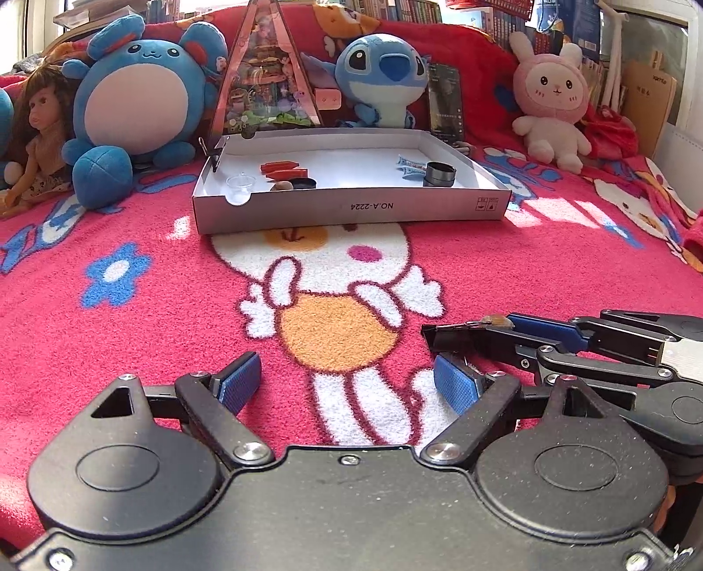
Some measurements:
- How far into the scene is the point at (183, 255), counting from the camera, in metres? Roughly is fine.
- approximately 0.23 metres
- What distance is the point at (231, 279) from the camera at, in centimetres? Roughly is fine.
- approximately 22 centimetres
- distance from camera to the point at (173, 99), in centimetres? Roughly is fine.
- approximately 34 centimetres
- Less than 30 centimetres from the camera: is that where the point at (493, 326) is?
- yes
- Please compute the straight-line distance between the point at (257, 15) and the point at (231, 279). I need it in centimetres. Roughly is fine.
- approximately 37 centimetres
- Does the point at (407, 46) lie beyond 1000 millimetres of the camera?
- no
